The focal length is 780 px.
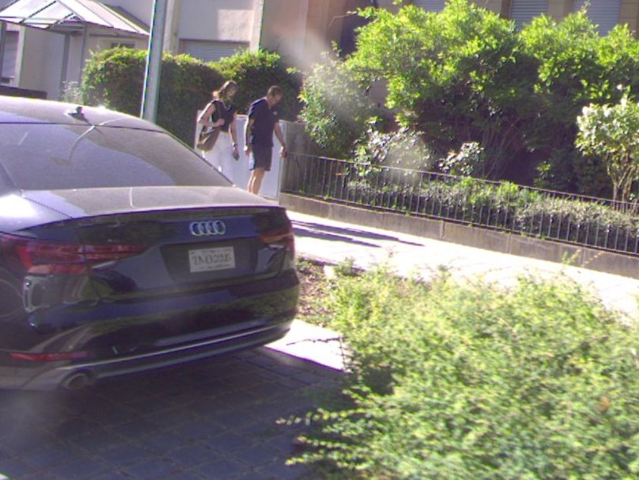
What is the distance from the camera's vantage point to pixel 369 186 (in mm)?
11337

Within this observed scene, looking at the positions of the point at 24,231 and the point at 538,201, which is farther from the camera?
the point at 538,201

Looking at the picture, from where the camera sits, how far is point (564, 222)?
918cm

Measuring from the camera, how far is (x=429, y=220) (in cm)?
1043

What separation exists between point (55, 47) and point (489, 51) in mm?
16973

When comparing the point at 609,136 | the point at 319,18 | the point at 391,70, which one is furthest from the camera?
the point at 319,18

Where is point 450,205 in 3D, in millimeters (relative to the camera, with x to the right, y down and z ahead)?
(1735, -427, 10349)

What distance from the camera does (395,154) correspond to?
13.0 m

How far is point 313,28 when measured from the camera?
18.0m

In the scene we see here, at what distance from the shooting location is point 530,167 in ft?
40.5

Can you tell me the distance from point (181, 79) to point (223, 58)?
390cm

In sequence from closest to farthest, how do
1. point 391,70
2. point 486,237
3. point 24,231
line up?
point 24,231, point 486,237, point 391,70

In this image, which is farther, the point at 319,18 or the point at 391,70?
the point at 319,18

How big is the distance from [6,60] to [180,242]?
23686 mm

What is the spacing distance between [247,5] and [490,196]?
32.7 feet

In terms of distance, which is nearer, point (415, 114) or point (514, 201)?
point (514, 201)

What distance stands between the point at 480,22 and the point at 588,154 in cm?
309

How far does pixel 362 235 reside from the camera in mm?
10409

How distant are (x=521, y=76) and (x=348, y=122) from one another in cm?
276

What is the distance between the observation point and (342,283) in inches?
286

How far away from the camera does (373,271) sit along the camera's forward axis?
23.0 ft

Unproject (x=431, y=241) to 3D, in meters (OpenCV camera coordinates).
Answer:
(1.47, 0.03, 10.29)

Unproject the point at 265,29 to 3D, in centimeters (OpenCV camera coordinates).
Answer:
(-116, -446, 1777)
